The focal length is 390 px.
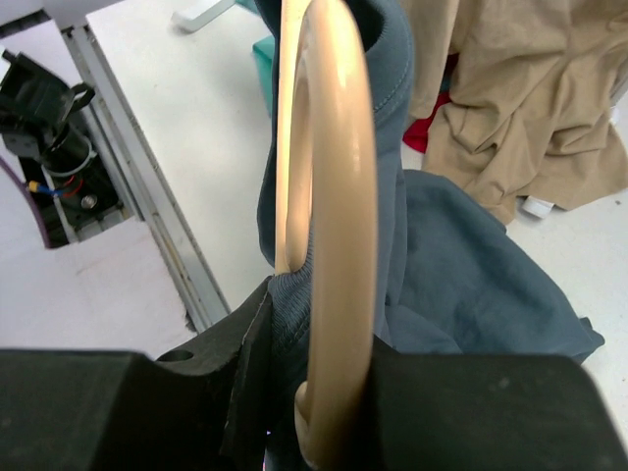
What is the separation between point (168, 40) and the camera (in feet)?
2.01

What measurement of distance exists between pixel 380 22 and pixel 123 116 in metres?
0.54

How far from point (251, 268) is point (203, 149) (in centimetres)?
18.9

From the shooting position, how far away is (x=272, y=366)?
10.2 centimetres

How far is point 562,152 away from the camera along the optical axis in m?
0.45

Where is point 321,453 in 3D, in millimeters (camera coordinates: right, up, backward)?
(1, -38, -68)

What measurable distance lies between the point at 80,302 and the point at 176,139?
245mm

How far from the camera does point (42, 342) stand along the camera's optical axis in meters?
0.43

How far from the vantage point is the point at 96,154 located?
0.52 m

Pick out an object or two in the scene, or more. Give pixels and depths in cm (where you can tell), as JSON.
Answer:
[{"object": "hanger", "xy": [332, 177]}, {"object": "t-shirt", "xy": [471, 285], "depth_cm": 41.3}]

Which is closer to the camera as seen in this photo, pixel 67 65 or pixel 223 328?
pixel 223 328

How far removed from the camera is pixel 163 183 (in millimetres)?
519

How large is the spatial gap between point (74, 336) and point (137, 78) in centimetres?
38.8

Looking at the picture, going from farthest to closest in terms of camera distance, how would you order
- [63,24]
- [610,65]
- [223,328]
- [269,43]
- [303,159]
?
1. [63,24]
2. [269,43]
3. [610,65]
4. [303,159]
5. [223,328]

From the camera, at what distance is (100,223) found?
19.46 inches

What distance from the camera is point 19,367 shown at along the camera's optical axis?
1.31 inches

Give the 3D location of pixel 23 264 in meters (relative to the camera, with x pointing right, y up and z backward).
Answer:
(-0.362, -0.029, -0.472)

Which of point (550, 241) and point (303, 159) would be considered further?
point (550, 241)
